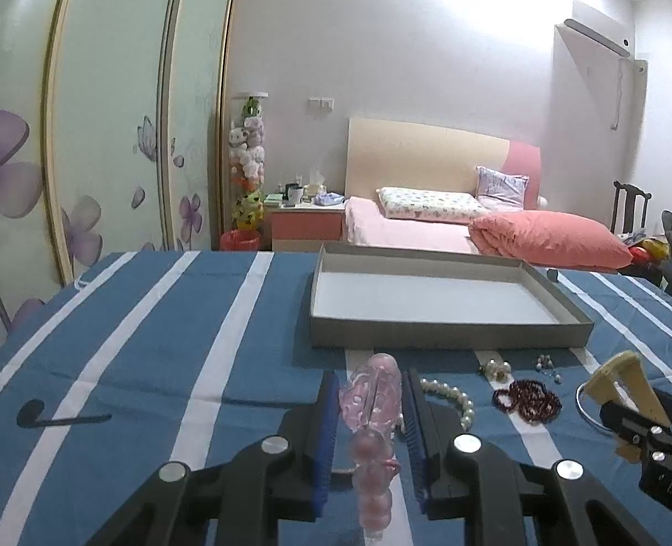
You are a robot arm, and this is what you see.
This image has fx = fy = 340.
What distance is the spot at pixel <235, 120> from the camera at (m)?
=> Approx. 1.99 m.
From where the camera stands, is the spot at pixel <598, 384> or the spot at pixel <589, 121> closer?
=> The spot at pixel <598, 384>.
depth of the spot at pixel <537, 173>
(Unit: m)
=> Approx. 2.20 m.
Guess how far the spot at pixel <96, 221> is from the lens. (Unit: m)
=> Approx. 0.94 m.
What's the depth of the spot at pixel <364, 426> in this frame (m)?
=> Approx. 0.11 m.
